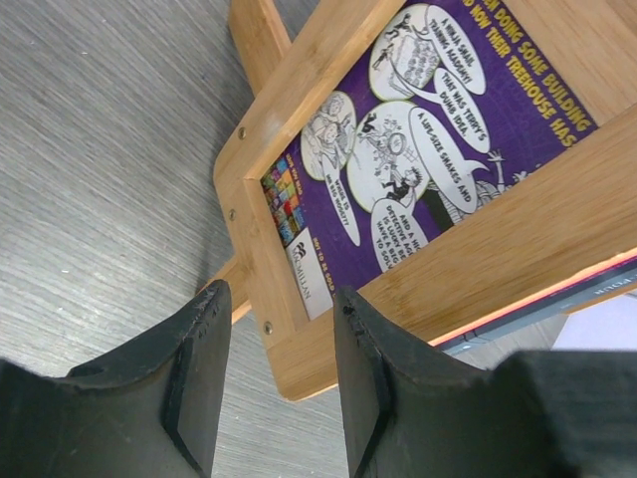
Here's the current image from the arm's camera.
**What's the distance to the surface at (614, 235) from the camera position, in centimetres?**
I'd say 10.6 cm.

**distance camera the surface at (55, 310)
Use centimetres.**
23.1 cm.

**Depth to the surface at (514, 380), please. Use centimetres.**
It's roughly 3.8 cm from the lens.

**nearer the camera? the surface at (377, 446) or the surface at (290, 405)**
the surface at (377, 446)

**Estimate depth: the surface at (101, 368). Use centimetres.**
The camera is 7.2 cm from the surface at (101, 368).

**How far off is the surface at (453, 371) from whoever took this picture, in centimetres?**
7.4 cm.

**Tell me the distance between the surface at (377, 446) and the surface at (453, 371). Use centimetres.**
About 1.8 cm.

